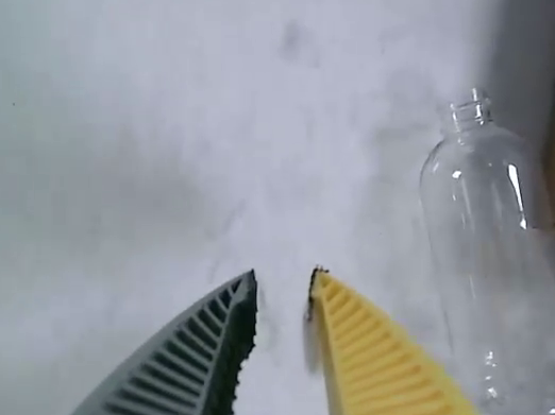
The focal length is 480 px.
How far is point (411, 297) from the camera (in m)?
0.187
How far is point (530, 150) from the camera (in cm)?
19.3
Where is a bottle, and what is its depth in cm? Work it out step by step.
Position in the image: (515, 364)
Opposite edges: (440, 290), (553, 267)
Size in pixels = √((553 − 440)² + (290 − 267)²) = 115 px
Real size ≈ 4.6 cm
Distance = focal length × real size / size in pixels = 480 × 4.6 / 115 = 19.2 cm
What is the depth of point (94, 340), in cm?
18.1
